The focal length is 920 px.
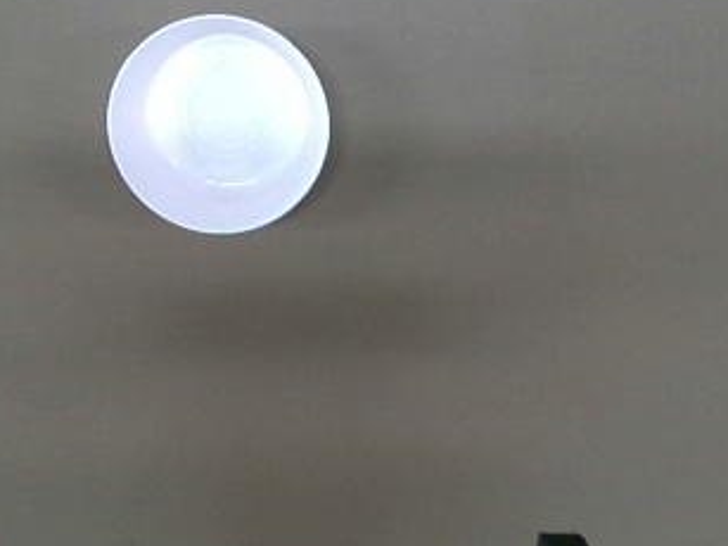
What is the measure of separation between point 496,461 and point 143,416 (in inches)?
8.89

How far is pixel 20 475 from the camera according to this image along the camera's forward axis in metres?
0.591

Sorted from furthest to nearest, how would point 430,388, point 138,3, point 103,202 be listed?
1. point 430,388
2. point 103,202
3. point 138,3

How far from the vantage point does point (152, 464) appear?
0.591 m

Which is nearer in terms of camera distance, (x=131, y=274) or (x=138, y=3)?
(x=138, y=3)

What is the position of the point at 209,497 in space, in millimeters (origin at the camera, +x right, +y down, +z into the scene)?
(-100, 143, 601)

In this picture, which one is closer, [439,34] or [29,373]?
[439,34]

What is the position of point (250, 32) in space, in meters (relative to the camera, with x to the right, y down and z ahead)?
(-0.064, -0.135, 0.503)

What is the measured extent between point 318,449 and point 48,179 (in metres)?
0.237

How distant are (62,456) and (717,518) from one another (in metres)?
0.424

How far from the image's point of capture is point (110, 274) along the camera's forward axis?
0.552 metres

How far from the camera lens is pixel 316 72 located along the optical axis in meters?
0.517

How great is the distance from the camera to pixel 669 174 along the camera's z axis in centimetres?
54.4

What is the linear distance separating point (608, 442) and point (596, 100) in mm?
218

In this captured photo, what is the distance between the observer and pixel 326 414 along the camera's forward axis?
58.5 centimetres

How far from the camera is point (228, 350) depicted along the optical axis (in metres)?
0.570

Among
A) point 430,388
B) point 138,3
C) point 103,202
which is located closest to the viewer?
point 138,3

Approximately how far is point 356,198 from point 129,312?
0.511ft

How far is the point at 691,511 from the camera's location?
61.4cm

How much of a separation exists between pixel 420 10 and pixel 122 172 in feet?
0.620

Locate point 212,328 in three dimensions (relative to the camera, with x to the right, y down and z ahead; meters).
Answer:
(-0.094, 0.033, 0.565)

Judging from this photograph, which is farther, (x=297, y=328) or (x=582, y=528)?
(x=582, y=528)

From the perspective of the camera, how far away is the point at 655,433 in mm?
596
